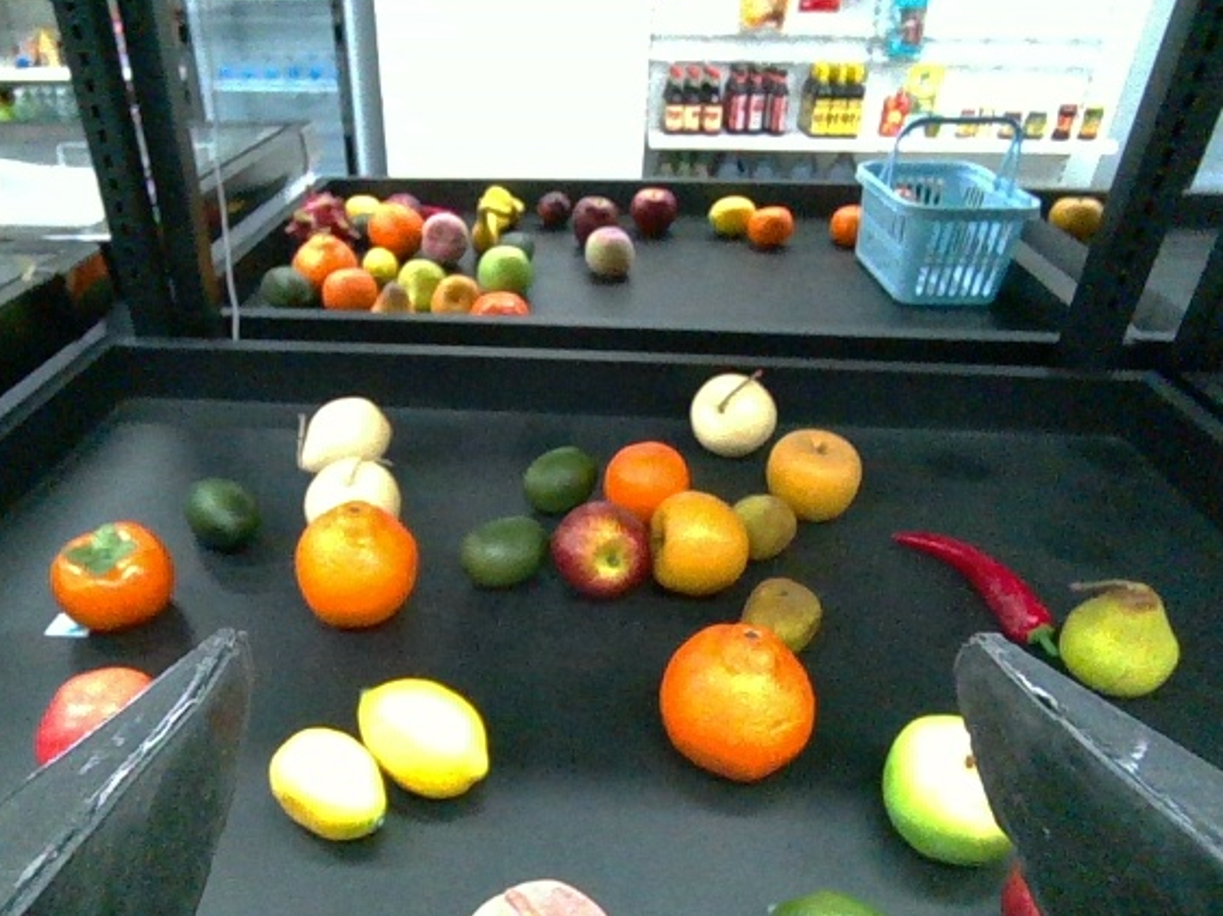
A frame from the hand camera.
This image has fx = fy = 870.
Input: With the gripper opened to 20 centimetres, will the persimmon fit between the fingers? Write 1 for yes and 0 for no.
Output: 1
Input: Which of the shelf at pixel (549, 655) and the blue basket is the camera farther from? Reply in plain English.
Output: Farther: the blue basket
